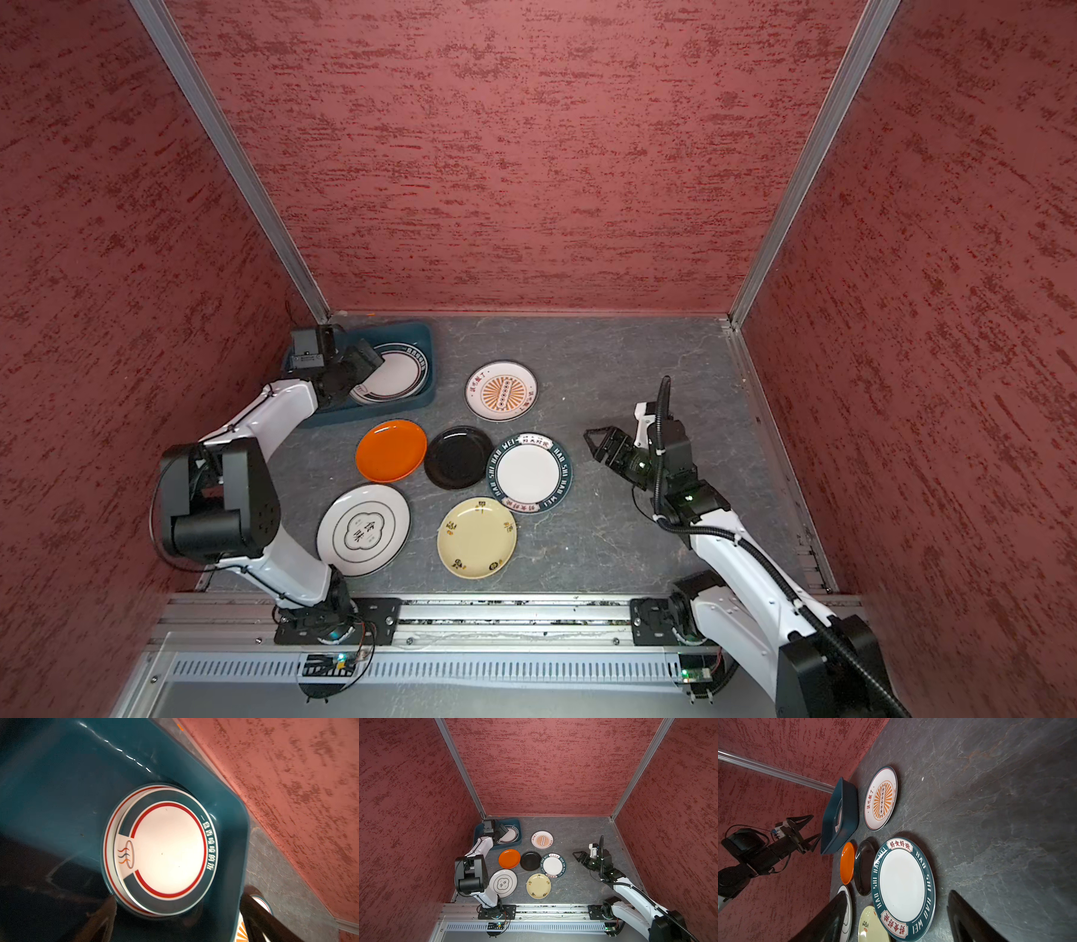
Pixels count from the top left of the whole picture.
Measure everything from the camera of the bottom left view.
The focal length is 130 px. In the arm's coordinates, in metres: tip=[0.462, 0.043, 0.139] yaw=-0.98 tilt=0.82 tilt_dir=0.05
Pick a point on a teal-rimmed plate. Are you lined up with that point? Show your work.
Teal-rimmed plate: pixel (169, 849)
Spot straight below the gripper: (143, 881)
Error right in the picture ≈ 0.042 m
Error up in the picture ≈ 0.043 m
Picture right, in the arm's axes = (cos(yaw), sin(yaw)) = (cos(-0.98), sin(-0.98)) = (0.557, -0.830)
Picture up, in the arm's axes = (-sin(yaw), cos(yaw)) = (0.830, 0.557)
Move = error right × picture right + error up × picture up = 0.042 × (0.557, -0.830) + 0.043 × (0.830, 0.557) = (0.059, -0.011) m
Target = tip + move = (0.462, 0.043) + (0.059, -0.011) = (0.521, 0.032) m
Length of the move = √(0.059² + (-0.011)²) = 0.060 m
Lined up (within 0.02 m)? 0.060 ≥ 0.02, so no
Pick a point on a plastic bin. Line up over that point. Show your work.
Plastic bin: pixel (233, 854)
Spot straight below the gripper: (143, 881)
Error right in the picture ≈ 0.161 m
Error up in the picture ≈ 0.037 m
Picture right, in the arm's axes = (cos(yaw), sin(yaw)) = (cos(-0.98), sin(-0.98)) = (0.557, -0.830)
Picture up, in the arm's axes = (-sin(yaw), cos(yaw)) = (0.830, 0.557)
Move = error right × picture right + error up × picture up = 0.161 × (0.557, -0.830) + 0.037 × (0.830, 0.557) = (0.120, -0.113) m
Target = tip + move = (0.462, 0.043) + (0.120, -0.113) = (0.582, -0.070) m
Length of the move = √(0.120² + (-0.113)²) = 0.165 m
Lined up before the move (within 0.02 m)? 0.165 ≥ 0.02, so no
